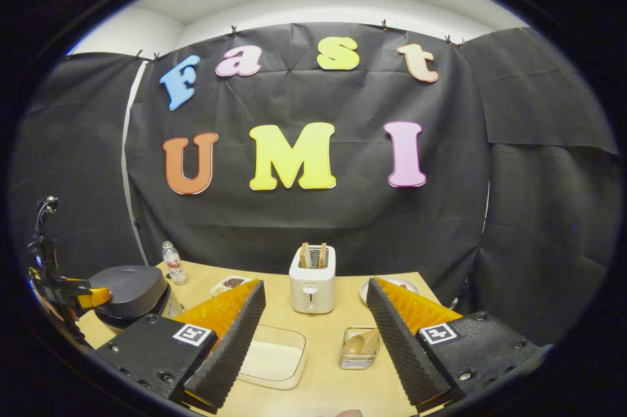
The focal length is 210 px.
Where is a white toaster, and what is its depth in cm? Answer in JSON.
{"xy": [312, 280], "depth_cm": 49.8}
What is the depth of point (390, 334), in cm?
8.5
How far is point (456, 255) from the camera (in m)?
0.800
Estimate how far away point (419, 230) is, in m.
0.808
